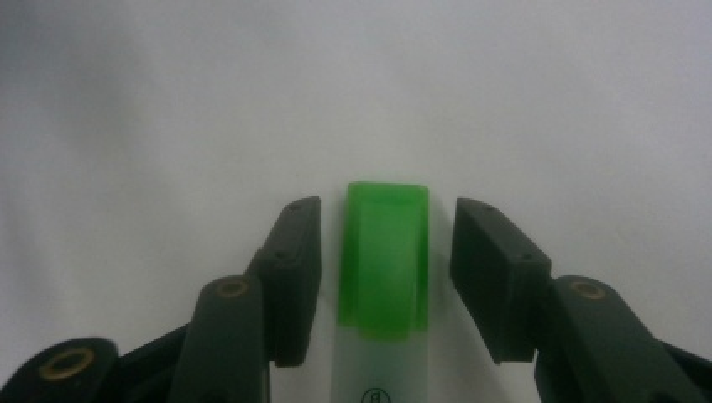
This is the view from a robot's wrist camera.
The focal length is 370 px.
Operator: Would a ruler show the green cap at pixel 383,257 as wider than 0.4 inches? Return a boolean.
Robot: true
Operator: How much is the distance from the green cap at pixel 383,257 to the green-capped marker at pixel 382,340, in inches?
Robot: Close to 0.9 inches.
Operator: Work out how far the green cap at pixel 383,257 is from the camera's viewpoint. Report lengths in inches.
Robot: Estimated at 3.9 inches.
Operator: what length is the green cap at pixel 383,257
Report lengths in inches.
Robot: I'd guess 1.7 inches.
